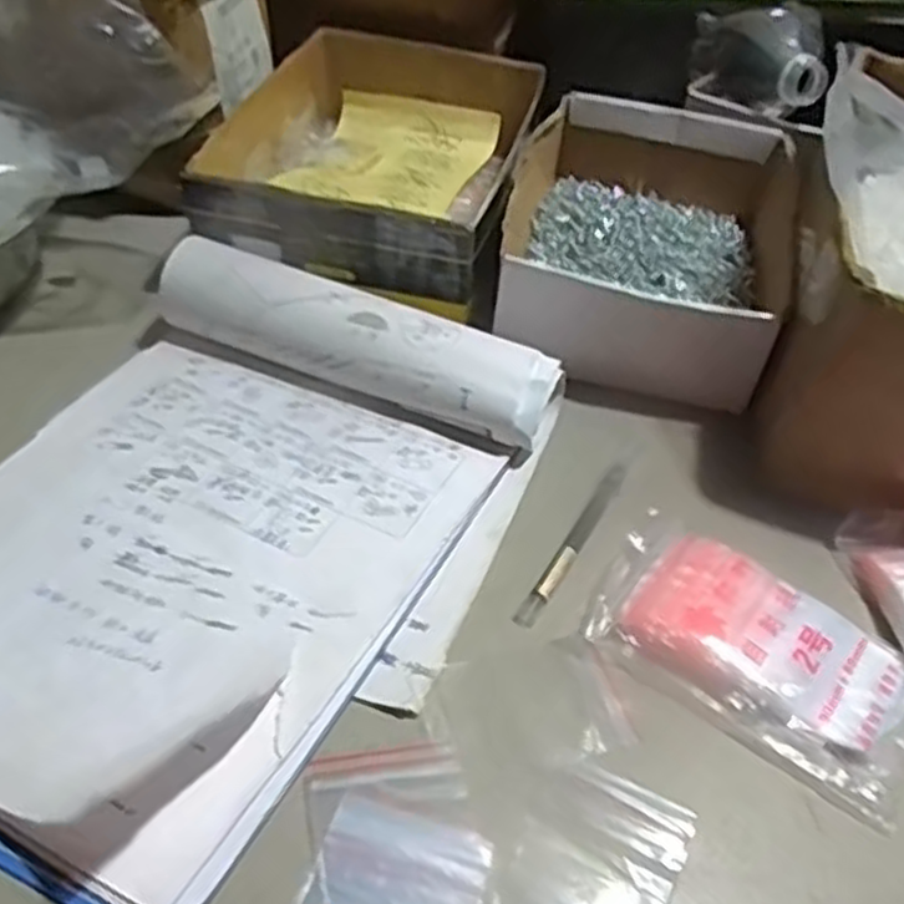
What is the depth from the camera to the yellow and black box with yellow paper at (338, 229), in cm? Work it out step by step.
Edge pixels: (210, 133), (494, 227)
Real size across the line of sight ~ 20.0 cm
Size in pixels = sqrt((494 - 210)**2 + (227 - 133)**2) = 299 px
Focal length ~ 890 px
Distance from the camera = focal length * real size / size in pixels = 890 * 20.0 / 299 = 59.5 cm
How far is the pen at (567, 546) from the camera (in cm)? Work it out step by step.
Edge pixels: (625, 462), (520, 626)
Real size across the line of sight ~ 9.6 cm
Size in pixels = sqrt((625 - 520)**2 + (626 - 462)**2) = 195 px
Distance from the camera = focal length * real size / size in pixels = 890 * 9.6 / 195 = 43.8 cm
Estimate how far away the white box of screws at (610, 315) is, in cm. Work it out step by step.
Edge pixels: (501, 222), (793, 281)
Real size across the line of sight ~ 19.3 cm
Size in pixels = sqrt((793 - 501)**2 + (281 - 222)**2) = 298 px
Distance from the camera = focal length * real size / size in pixels = 890 * 19.3 / 298 = 57.6 cm
